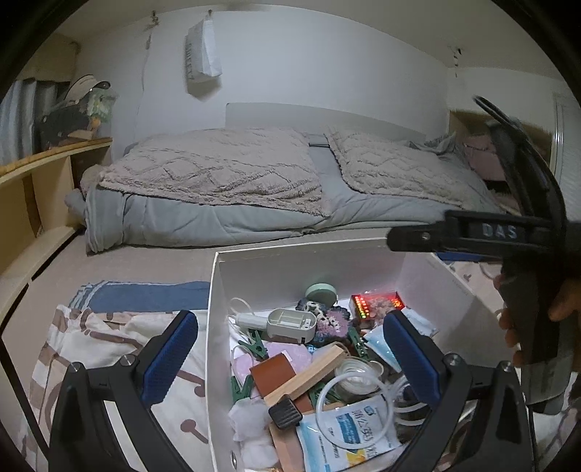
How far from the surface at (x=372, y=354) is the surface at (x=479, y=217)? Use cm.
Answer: 20 cm
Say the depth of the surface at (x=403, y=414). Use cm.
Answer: 16 cm
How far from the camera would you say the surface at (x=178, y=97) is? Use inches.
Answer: 28 in
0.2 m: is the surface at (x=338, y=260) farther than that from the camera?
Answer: yes
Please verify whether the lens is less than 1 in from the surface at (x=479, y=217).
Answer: no
